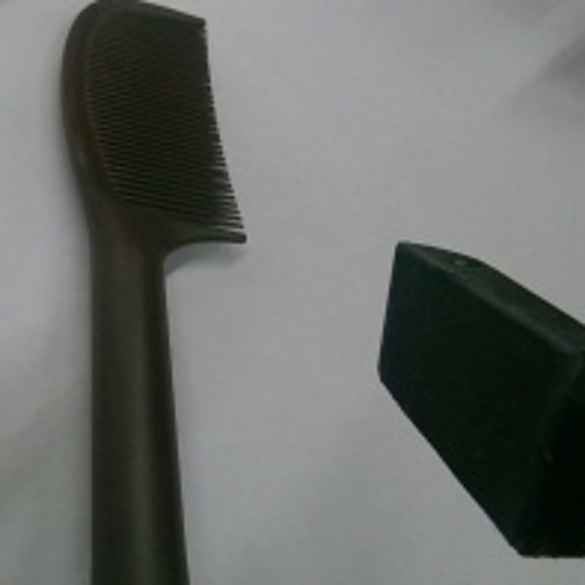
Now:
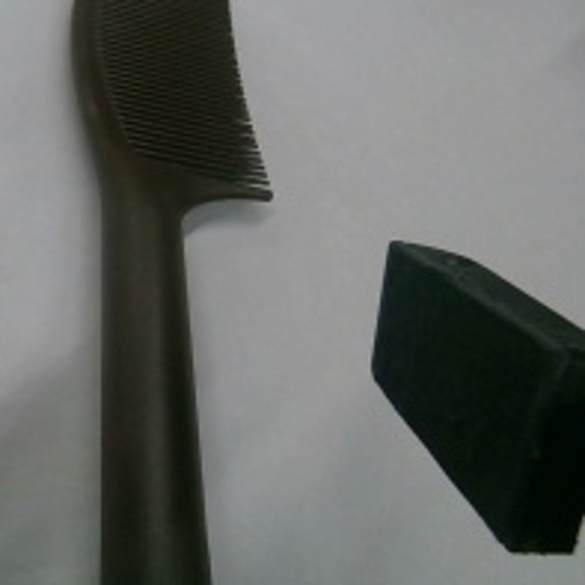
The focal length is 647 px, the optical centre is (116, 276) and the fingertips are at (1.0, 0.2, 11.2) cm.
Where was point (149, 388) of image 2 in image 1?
[135, 420]
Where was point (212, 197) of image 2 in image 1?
[190, 240]
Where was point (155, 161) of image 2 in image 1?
[138, 207]
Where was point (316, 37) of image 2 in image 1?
[287, 84]
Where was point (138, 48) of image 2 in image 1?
[124, 99]
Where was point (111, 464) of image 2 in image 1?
[100, 490]
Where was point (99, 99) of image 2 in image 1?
[87, 147]
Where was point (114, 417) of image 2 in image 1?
[102, 446]
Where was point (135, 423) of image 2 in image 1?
[122, 452]
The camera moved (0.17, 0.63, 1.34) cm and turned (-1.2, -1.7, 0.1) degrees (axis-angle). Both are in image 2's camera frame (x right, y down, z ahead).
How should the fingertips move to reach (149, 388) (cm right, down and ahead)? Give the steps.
Same point in image 1: (135, 420)
Lens distortion: small
Without the rotation = (135, 420) rotated by (1.2, 1.7, -0.1) degrees = (154, 406)
Disparity in y = 406 − 388 = 18 px
Pixels from centre = 406 − 276 = 130 px
Depth = (focal length × move down − pixels from centre × move ahead) / disparity = (647 × 0.63 − 130 × 1.34) / 18 = (407.61 − 174.2) / 18 = 233.41 / 18 = 13.0 cm
Right of the camera = (x − centre x) × depth / focal length = (149 − 116) × 13.0 / 647 = 0.7 cm
Down from the camera = (y − centre y) × depth / focal length = (388 − 276) × 13.0 / 647 = 2.3 cm
Offset = (right, down, depth) − fingertips = (0.7, 2.3, 13.0) − (1.0, 0.2, 11.2) = (-0.3, 2.1, 1.8) cm
If I closed now, would that point be between the fingertips? no
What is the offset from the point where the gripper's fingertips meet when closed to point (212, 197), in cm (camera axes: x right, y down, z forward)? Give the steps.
Same point in image 1: (190, 240)
Lens distortion: small
Without the rotation = (190, 240) rotated by (1.2, 1.7, -0.1) degrees = (210, 226)
Disparity in y = 226 − 197 = 29 px
Pixels from centre = 226 − 276 = -50 px
Depth = (focal length × move down − pixels from centre × move ahead) / disparity = (647 × 0.63 − (-50) × 1.34) / 29 = (407.61 − (-67)) / 29 = 474.61 / 29 = 16.4 cm
Right of the camera = (x − centre x) × depth / focal length = (212 − 116) × 16.4 / 647 = 2.4 cm
Down from the camera = (y − centre y) × depth / focal length = (197 − 276) × 16.4 / 647 = -2.0 cm
Offset = (right, down, depth) − fingertips = (2.4, -2.0, 16.4) − (1.0, 0.2, 11.2) = (1.4, -2.2, 5.2) cm
If I closed now, would that point be between the fingertips? no
